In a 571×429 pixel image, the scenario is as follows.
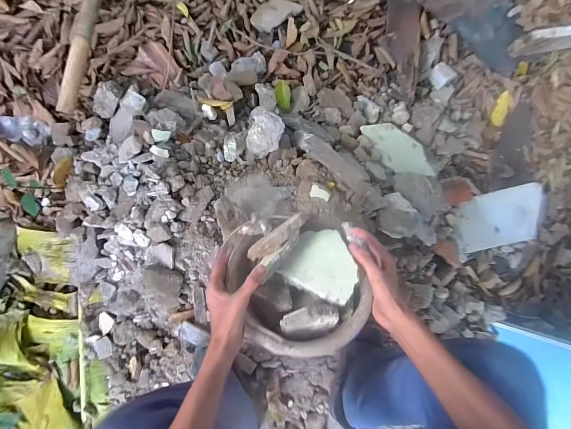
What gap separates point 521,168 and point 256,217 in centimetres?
114.3

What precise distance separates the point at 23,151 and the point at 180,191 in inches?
22.68

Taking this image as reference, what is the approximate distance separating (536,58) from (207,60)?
47.29 inches

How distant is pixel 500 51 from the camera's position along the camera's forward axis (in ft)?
3.545

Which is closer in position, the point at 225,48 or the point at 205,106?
the point at 205,106

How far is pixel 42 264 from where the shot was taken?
0.942 metres

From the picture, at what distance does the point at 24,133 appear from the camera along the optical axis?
98.4 centimetres

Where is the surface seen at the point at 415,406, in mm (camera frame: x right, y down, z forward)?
(238, 351, 561)

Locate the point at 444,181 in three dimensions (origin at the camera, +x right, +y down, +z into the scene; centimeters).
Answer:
(57.0, -11.9, 109.8)

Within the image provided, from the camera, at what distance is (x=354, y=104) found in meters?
1.022

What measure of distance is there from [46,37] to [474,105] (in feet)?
4.942

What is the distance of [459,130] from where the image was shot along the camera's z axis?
3.802 ft

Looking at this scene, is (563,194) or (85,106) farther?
(563,194)

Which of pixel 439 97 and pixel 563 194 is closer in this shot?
pixel 439 97

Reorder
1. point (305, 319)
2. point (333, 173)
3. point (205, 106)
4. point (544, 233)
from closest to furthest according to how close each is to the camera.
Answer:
point (305, 319) → point (333, 173) → point (205, 106) → point (544, 233)

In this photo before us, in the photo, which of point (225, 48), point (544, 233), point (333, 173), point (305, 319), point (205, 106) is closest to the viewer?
point (305, 319)

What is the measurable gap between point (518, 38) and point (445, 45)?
223 mm

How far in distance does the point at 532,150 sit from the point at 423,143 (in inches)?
18.82

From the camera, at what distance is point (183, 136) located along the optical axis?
871 mm

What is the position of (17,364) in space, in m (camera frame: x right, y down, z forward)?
(-0.763, 0.427, 0.875)

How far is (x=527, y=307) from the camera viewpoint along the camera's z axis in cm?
119.6

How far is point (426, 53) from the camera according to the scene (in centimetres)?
106.1

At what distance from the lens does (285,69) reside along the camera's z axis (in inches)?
42.62
